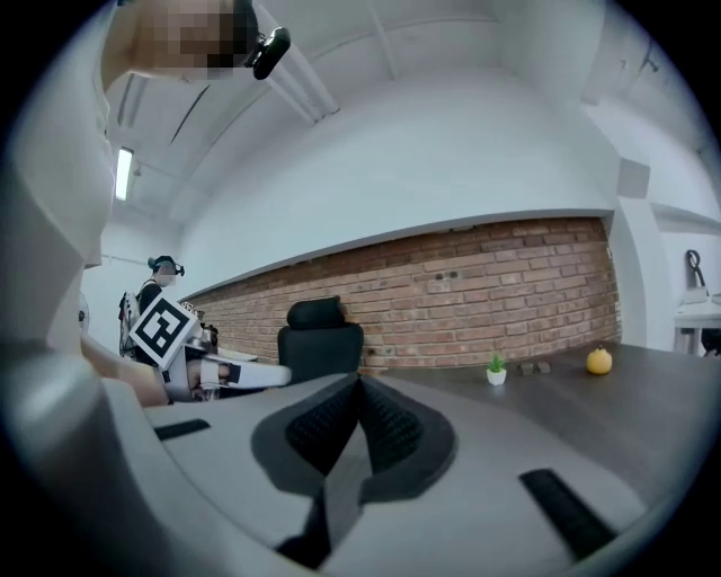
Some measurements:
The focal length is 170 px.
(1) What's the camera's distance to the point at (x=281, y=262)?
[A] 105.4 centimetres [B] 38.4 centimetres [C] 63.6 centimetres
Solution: A
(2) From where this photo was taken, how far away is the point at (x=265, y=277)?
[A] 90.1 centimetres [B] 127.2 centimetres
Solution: B
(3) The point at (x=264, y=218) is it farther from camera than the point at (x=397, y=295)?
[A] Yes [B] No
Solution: A
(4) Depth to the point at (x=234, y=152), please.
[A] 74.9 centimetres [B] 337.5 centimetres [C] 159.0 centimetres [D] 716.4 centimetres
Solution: C
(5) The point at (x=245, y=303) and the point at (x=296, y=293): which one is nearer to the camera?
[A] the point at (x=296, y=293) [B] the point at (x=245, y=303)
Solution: A
